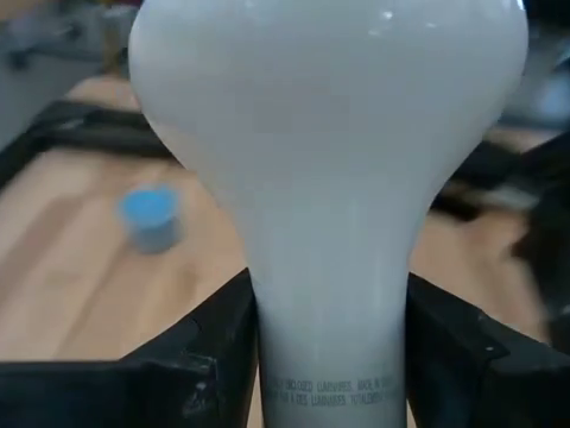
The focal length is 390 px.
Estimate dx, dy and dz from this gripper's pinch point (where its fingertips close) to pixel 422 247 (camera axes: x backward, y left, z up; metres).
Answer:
(-0.260, -0.120, -0.012)

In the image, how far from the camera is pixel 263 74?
64mm

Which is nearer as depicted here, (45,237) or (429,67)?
(429,67)

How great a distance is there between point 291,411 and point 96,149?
0.44 m

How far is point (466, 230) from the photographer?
39.2 centimetres

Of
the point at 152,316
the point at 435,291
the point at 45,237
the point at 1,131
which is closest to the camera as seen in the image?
the point at 435,291

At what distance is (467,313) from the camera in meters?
0.07

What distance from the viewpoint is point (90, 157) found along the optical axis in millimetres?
434

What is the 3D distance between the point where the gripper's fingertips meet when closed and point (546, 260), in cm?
13.1

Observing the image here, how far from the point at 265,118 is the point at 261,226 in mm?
22

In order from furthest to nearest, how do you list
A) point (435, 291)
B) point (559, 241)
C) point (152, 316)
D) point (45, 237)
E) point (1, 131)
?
point (1, 131) → point (45, 237) → point (152, 316) → point (559, 241) → point (435, 291)

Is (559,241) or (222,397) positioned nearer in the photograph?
(222,397)

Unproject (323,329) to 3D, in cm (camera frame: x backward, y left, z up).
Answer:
(-7.7, -0.8, -2.3)

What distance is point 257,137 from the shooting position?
6.9 cm

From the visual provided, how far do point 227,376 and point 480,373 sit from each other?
4.1 centimetres

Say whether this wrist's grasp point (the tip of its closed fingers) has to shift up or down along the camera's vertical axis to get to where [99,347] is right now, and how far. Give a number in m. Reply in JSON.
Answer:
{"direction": "down", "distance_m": 0.074}

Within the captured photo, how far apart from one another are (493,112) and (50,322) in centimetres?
31.5

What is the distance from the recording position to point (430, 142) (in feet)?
0.23

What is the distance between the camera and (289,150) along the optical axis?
0.227 ft

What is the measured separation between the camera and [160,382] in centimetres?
3.9

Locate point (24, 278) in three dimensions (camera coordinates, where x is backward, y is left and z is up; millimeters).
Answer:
(-310, 209, -52)

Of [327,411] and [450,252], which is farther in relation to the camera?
[450,252]

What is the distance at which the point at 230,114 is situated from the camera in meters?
0.07

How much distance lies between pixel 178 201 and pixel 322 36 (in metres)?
0.35

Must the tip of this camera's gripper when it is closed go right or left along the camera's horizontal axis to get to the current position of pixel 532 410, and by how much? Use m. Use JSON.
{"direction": "right", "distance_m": 0.020}

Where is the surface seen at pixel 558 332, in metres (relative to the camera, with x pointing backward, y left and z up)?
(-0.167, -0.123, -0.053)

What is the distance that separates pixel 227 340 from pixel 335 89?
0.05 m
